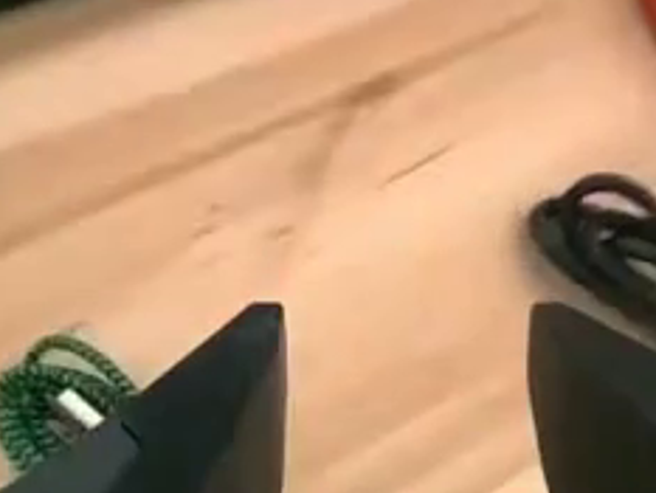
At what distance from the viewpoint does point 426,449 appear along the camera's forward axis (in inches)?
9.50

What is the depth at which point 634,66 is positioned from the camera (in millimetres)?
306

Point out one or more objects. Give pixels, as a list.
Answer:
- green cable [49, 421]

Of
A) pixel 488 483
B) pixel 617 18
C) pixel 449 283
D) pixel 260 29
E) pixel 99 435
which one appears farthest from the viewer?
pixel 617 18

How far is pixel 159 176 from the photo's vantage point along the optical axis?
25.7 centimetres

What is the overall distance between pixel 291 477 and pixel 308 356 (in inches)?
1.25

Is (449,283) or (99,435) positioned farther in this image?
(449,283)

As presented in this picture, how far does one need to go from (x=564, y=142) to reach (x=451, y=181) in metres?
0.042

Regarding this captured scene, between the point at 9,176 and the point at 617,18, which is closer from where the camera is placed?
the point at 9,176

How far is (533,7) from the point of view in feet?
1.010

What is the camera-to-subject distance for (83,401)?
218 mm

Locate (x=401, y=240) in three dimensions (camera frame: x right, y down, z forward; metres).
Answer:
(0.021, -0.002, 0.264)

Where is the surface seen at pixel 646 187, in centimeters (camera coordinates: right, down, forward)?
(10.1, -1.9, 28.7)

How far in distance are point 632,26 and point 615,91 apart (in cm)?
3.0

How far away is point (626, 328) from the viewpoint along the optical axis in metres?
0.265

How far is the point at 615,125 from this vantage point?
29.5cm

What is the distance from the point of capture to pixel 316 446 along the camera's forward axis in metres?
0.236

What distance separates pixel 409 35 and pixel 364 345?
0.348 feet
